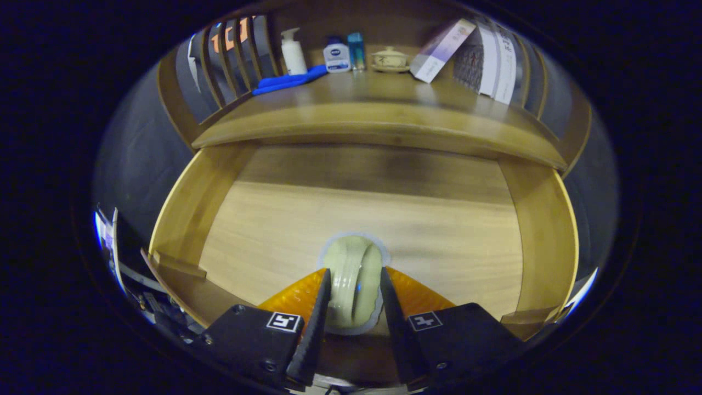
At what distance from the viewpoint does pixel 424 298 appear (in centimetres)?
8.6

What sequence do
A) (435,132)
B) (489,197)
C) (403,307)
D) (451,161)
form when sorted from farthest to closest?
(451,161) → (489,197) → (435,132) → (403,307)

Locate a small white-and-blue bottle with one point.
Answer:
(336, 55)

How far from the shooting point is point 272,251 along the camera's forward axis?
19.6 centimetres

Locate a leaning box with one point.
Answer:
[441,49]

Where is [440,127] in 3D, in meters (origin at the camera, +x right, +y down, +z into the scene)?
(0.070, -0.069, 0.122)

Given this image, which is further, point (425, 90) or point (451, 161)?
point (451, 161)

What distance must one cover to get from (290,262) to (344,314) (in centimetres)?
10.3

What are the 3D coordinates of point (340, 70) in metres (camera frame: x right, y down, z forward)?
(-0.036, -0.353, 0.306)

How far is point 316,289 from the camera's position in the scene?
10.5 centimetres

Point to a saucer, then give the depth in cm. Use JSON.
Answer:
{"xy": [390, 69], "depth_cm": 26.2}

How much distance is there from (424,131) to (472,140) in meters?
0.05

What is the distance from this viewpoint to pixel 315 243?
20.0 centimetres

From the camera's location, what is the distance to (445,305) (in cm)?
7.4

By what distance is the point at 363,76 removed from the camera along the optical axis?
0.26 m

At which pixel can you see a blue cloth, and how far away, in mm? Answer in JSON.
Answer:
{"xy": [288, 81], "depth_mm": 257}

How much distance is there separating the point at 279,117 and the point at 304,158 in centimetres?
12.8

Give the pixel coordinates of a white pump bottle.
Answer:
(293,52)

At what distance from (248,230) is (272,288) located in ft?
0.33

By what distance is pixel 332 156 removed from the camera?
28.5cm

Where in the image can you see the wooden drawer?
(184, 211)

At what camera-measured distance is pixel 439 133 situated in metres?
0.12

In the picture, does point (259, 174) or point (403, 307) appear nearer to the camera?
point (403, 307)
